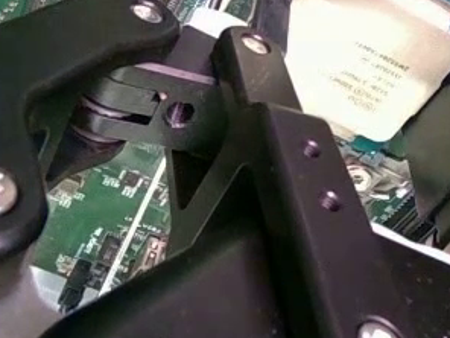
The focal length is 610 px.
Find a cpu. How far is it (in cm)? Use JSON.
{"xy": [367, 63], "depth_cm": 15.0}
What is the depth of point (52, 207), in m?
0.199
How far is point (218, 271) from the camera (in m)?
0.070
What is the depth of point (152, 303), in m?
0.063
